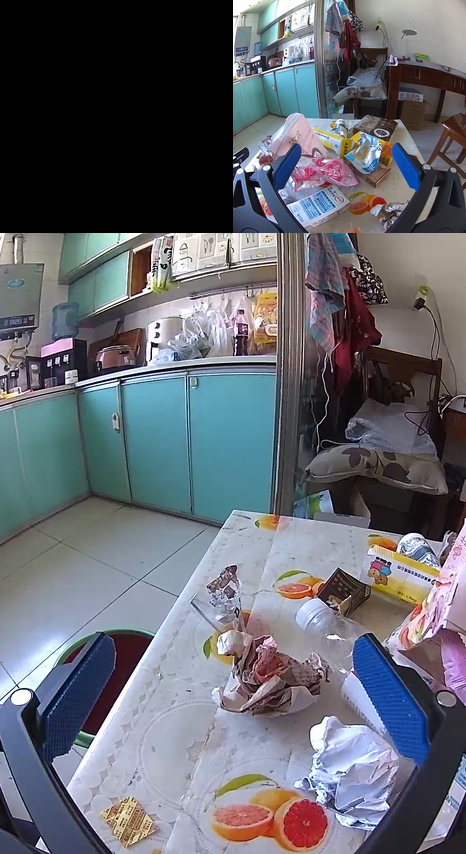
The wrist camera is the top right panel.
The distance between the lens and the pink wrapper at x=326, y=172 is 7 in.
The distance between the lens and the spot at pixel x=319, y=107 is 36 in.
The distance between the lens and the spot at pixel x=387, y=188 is 8 in.
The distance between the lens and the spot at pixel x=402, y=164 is 3 in.
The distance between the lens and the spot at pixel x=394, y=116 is 25 in.
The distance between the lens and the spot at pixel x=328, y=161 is 8 in.
